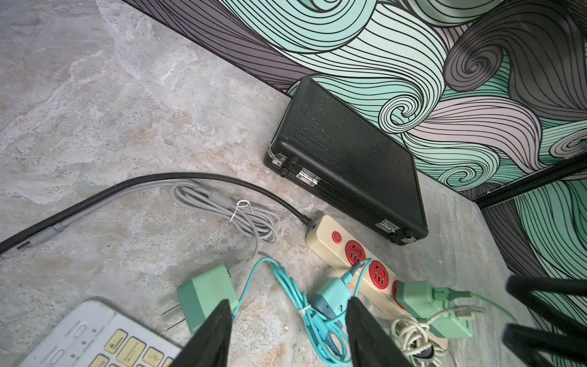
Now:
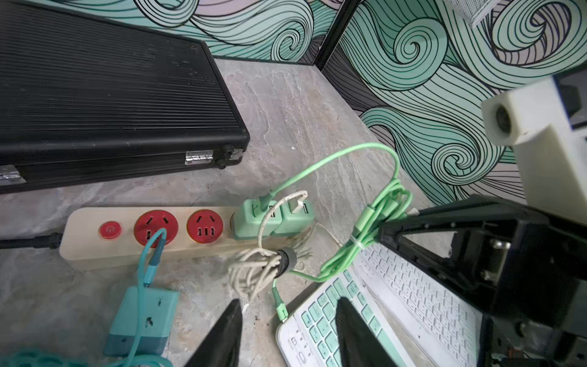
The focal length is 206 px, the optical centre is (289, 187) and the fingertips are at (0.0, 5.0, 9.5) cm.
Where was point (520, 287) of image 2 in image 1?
out of view
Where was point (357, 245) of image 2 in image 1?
out of view
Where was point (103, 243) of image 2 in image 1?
[332, 242]
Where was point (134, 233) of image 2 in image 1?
[344, 248]
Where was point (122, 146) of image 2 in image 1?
[363, 197]
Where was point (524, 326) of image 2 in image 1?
out of view
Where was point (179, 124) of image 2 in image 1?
[391, 201]
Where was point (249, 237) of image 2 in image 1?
[412, 311]
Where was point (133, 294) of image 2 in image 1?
[339, 284]
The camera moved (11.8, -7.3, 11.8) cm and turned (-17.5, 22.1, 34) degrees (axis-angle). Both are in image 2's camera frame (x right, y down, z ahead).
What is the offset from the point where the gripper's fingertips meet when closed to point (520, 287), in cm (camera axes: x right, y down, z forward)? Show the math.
Same point in image 1: out of view, so can't triangulate
Depth ≈ 12.2 cm
Right of the camera ≈ 13.8 cm
Down from the camera ≈ 5.6 cm
From the fingertips = (right, down, depth) - fingertips = (13.8, 5.6, 12.2) - (0.0, 5.0, 9.5) = (13.8, 0.6, 2.7) cm
Would closing now pinch that exact spot? no
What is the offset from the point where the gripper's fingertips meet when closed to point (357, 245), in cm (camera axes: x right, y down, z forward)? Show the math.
Same point in image 1: out of view, so can't triangulate
Depth ≈ 17.6 cm
Right of the camera ≈ 5.8 cm
Down from the camera ≈ 4.7 cm
From the fingertips = (right, down, depth) - fingertips = (5.8, 4.7, 17.6) - (0.0, 5.0, 9.5) = (5.8, -0.3, 8.1) cm
Would closing now pinch that exact spot? no
